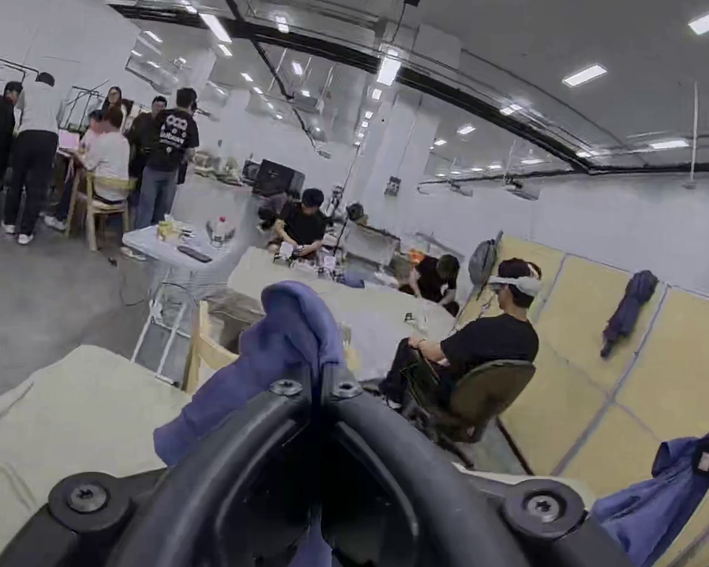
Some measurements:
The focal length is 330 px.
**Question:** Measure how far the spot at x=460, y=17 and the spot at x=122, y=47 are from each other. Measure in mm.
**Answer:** Somewhere around 6432 mm.

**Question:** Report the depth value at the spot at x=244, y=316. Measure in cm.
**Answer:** That's 177.8 cm.

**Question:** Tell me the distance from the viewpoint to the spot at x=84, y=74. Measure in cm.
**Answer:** 314.1 cm from the camera.

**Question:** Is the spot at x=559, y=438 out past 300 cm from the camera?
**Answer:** nope

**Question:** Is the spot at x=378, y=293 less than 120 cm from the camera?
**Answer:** nope

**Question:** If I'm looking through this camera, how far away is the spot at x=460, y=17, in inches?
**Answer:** Estimated at 180.7 in.

